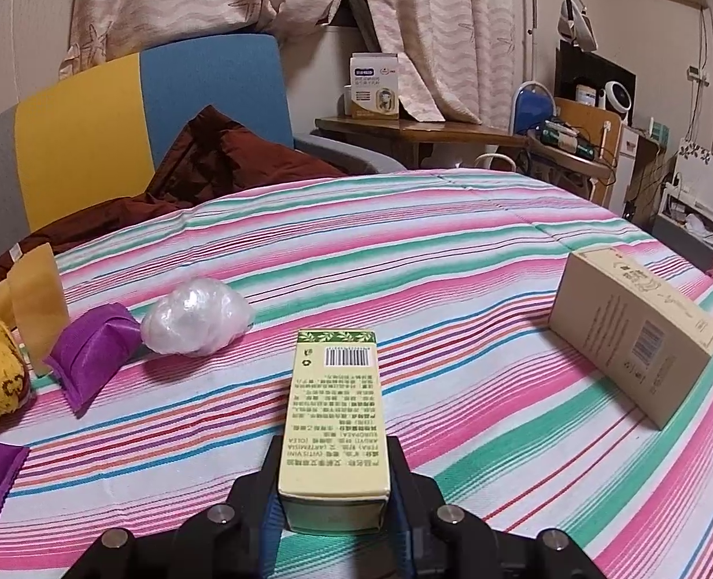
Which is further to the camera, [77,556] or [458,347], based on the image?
[458,347]

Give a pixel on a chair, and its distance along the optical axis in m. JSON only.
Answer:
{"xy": [111, 122], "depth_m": 0.667}

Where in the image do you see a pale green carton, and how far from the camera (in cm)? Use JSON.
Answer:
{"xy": [336, 417], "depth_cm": 10.1}

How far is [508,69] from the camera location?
4.229 feet

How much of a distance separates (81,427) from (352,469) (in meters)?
0.140

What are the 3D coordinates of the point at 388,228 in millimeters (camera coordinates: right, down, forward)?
(28, -54, 308)

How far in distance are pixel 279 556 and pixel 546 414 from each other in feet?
0.404

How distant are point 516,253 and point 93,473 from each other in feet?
1.048

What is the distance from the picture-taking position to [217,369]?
0.161 metres

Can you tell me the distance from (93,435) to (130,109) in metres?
0.894

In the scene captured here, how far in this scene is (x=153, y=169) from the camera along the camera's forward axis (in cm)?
76.0

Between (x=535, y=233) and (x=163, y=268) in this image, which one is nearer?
(x=163, y=268)

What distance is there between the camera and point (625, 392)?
0.469 ft

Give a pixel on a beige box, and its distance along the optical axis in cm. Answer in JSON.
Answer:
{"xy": [631, 324], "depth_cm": 13.9}

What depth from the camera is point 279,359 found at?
0.169 meters

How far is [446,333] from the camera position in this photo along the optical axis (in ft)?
0.609

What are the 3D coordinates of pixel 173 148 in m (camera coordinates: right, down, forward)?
(-0.363, -0.306, 0.623)

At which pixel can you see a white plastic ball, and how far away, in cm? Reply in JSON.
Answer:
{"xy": [198, 324], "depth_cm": 14.7}

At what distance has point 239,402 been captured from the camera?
0.473ft

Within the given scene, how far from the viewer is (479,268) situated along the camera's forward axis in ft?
0.825

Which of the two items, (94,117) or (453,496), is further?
(94,117)
